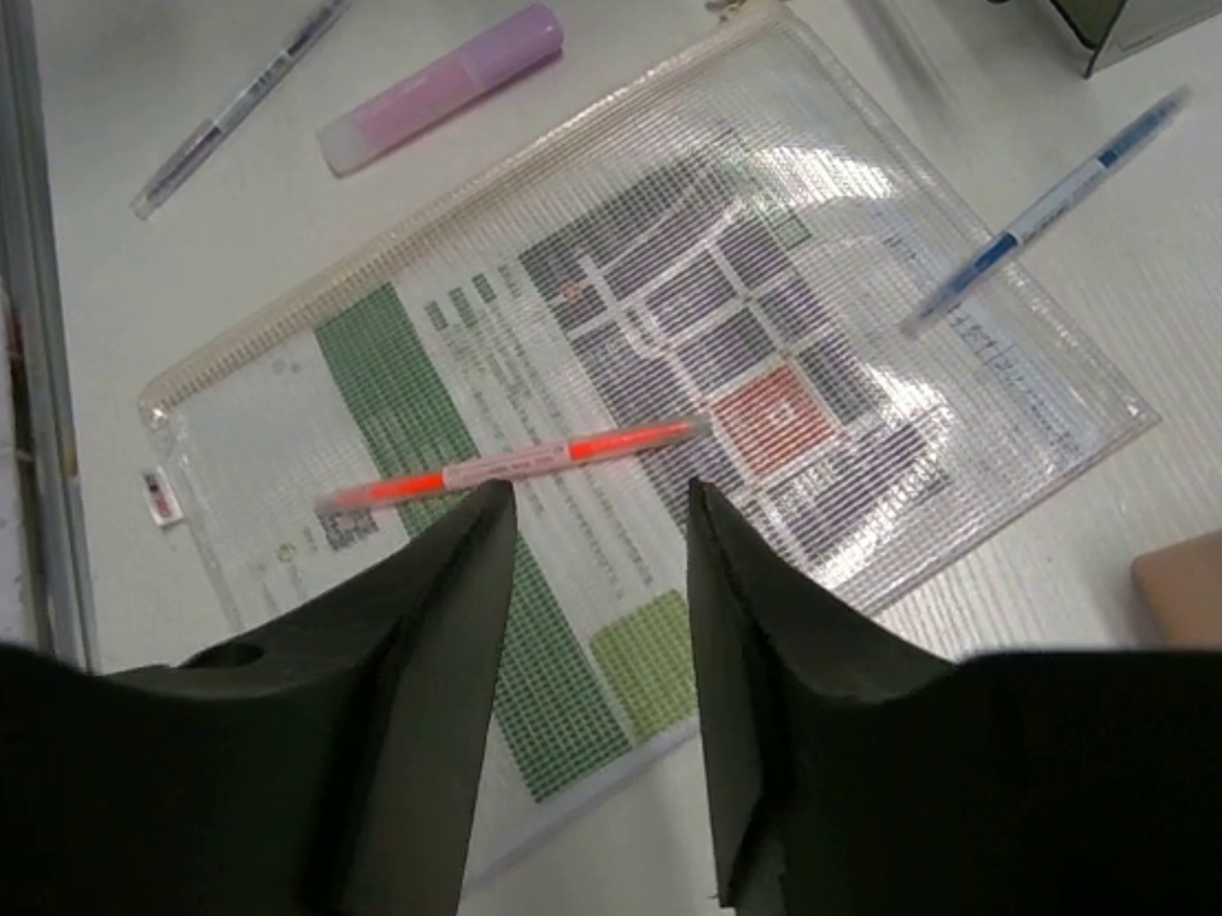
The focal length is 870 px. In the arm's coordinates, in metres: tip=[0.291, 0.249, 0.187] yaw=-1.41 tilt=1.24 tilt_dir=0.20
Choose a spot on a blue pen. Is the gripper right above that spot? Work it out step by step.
Blue pen: at (1132, 139)
Going straight down, the gripper lands at: (670, 615)
Error right in the picture ≈ 0.185 m
Error up in the picture ≈ 0.181 m
Picture right, in the arm's axes = (cos(yaw), sin(yaw)) = (cos(-1.41), sin(-1.41)) = (0.160, -0.987)
Picture up, in the arm's axes = (-sin(yaw), cos(yaw)) = (0.987, 0.160)
Move = error right × picture right + error up × picture up = 0.185 × (0.160, -0.987) + 0.181 × (0.987, 0.160) = (0.208, -0.154) m
Target = tip + move = (0.291, 0.249) + (0.208, -0.154) = (0.499, 0.095) m
Length of the move = √(0.208² + (-0.154)²) = 0.259 m
Lined up (within 0.02 m)? 0.259 ≥ 0.02, so no
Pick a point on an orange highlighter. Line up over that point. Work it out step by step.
Orange highlighter: at (551, 459)
Going straight down, the gripper lands at: (670, 615)
Error right in the picture ≈ -0.044 m
Error up in the picture ≈ 0.056 m
Picture right, in the arm's axes = (cos(yaw), sin(yaw)) = (cos(-1.41), sin(-1.41)) = (0.160, -0.987)
Picture up, in the arm's axes = (-sin(yaw), cos(yaw)) = (0.987, 0.160)
Move = error right × picture right + error up × picture up = -0.044 × (0.160, -0.987) + 0.056 × (0.987, 0.160) = (0.048, 0.052) m
Target = tip + move = (0.291, 0.249) + (0.048, 0.052) = (0.339, 0.301) m
Length of the move = √(0.048² + 0.052²) = 0.071 m
Lined up before moving (within 0.02 m)? 0.071 ≥ 0.02, so no
